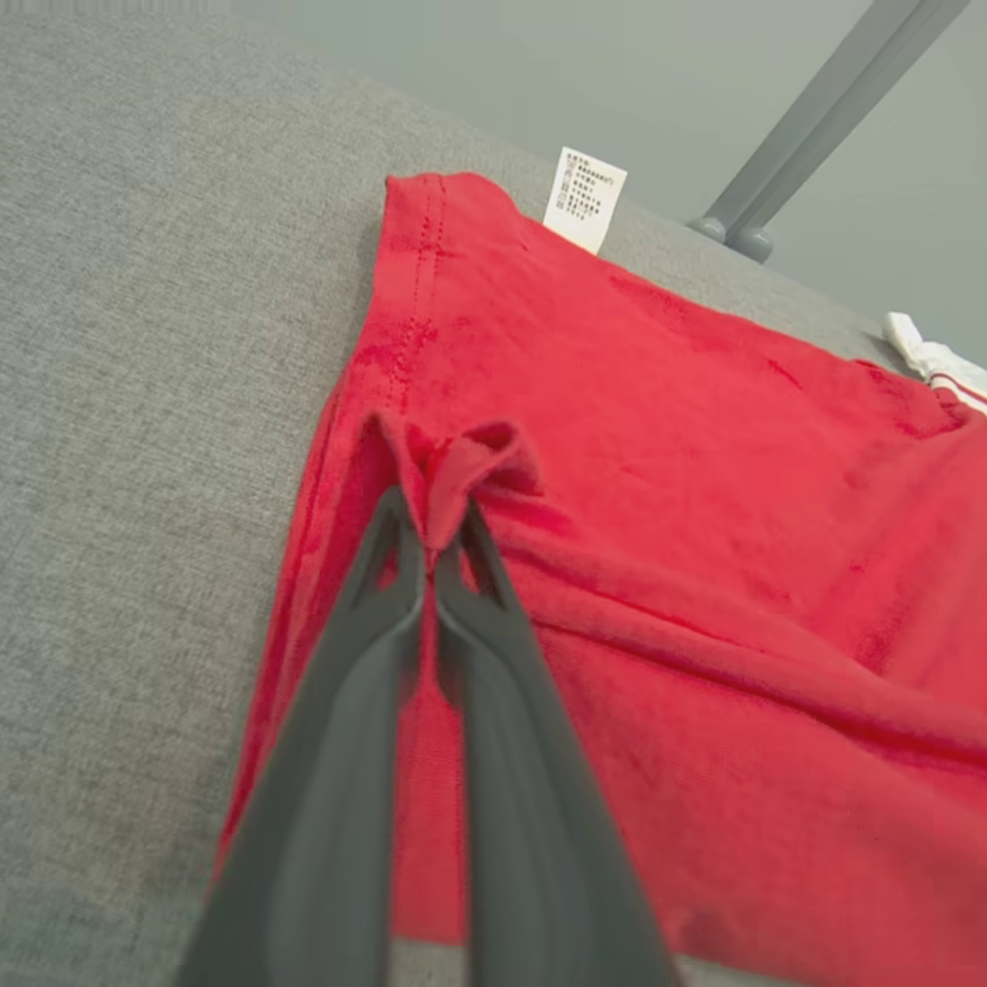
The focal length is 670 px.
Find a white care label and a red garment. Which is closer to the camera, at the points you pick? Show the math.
White care label: at (587, 180), depth: about 22.9 cm
Red garment: at (904, 660), depth: about 18.1 cm
Depths: 18.1 < 22.9
Answer: red garment
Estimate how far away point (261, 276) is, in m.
0.18
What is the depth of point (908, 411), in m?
0.25
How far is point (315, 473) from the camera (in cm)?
15.4
